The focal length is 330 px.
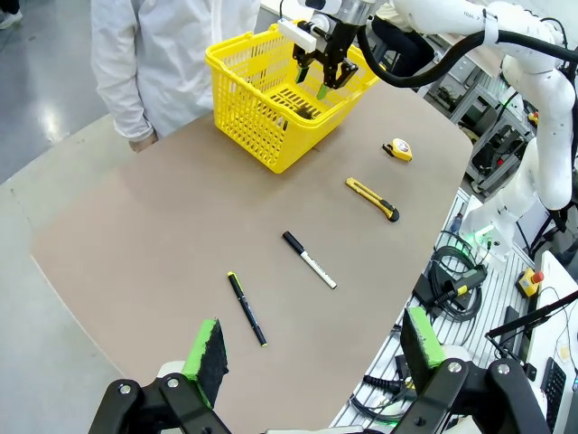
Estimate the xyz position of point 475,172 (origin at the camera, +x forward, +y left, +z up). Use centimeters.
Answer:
(238.0, -149.0, 51.0)

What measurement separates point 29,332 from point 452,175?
179.0 cm

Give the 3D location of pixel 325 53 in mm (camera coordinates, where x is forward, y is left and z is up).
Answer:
(477, -50, 294)

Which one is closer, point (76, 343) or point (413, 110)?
point (413, 110)

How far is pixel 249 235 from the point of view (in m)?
0.59

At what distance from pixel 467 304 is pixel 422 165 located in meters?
0.43

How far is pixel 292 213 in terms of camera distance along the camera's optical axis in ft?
2.11

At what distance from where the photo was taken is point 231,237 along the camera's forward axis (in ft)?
1.90

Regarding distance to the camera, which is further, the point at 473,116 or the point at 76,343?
the point at 473,116

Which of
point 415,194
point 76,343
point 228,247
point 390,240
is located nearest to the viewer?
point 228,247

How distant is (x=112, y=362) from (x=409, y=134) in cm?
93.8

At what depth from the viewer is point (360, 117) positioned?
87.2 centimetres

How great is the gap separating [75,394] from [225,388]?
109.7cm

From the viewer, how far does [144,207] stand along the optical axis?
551mm

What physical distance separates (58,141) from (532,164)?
2.31 meters

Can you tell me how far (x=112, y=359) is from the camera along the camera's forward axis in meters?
0.42

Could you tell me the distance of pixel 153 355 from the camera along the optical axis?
44.2 cm

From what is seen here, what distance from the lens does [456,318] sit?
814 mm

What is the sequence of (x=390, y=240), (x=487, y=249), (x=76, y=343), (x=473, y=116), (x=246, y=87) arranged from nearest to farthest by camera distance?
(x=246, y=87) < (x=390, y=240) < (x=487, y=249) < (x=76, y=343) < (x=473, y=116)

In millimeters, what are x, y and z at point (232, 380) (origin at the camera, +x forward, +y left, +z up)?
(463, 96, -225)

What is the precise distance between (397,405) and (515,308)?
59.5 centimetres

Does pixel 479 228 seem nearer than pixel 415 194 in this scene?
No

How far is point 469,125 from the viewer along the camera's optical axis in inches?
110.26
